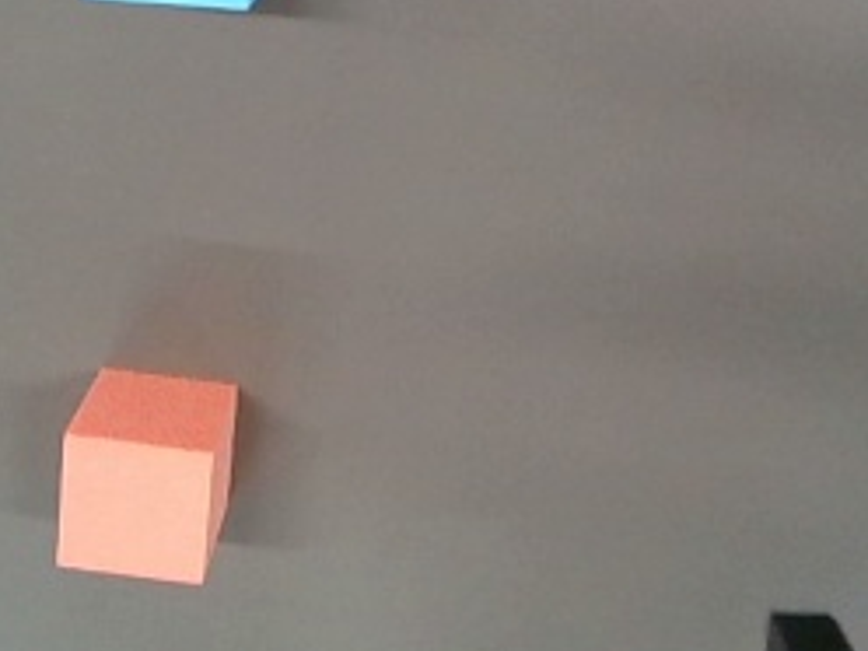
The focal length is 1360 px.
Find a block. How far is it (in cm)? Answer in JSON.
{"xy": [148, 439], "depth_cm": 54.3}
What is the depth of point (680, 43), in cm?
54.4
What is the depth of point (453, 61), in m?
0.546
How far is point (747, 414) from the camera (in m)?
0.596
